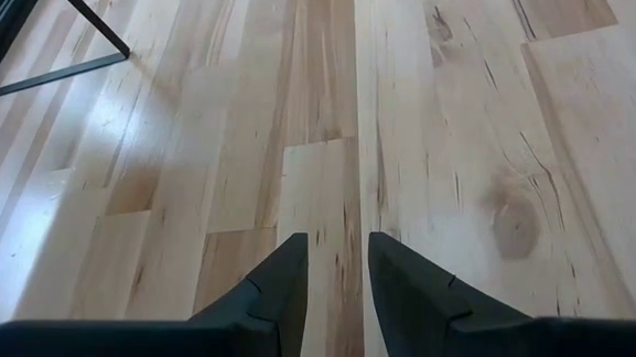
### Tell me how far into the scene the spot at pixel <290, 21> sits, measured from the camera. No need to be exact.
Approximately 267 mm

### How far does the spot at pixel <360, 30> lie from the point of view of this shot? No need to be exact.
Approximately 238 mm

### Depth of the spot at pixel <621, 277> from the viewer? No need to be exact.
Approximately 132 mm

### Depth of the spot at pixel <507, 130> from the viewer? No need to be exact.
Approximately 173 mm

### Give me the range from the camera to the spot at pixel <194, 214>. No need to be exact.
Approximately 208 mm

### Depth of the spot at pixel <372, 246> from the viewer? No need to be exact.
Approximately 99 mm

### Find the distance between the spot at pixel <248, 253> and the camera. No need to be exact.
Approximately 184 mm

